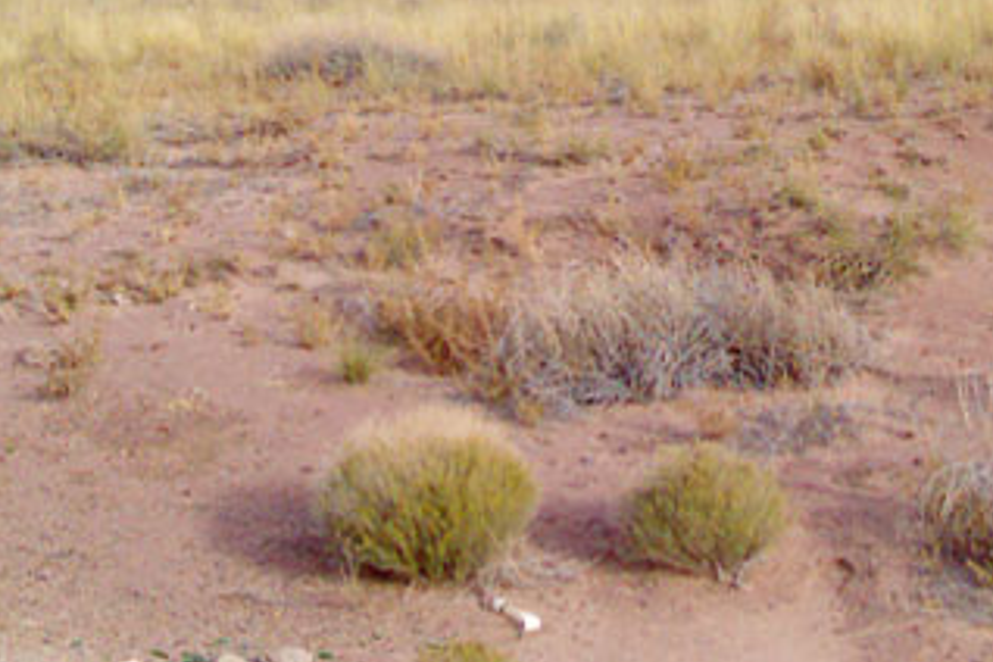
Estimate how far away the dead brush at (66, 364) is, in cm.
740.2
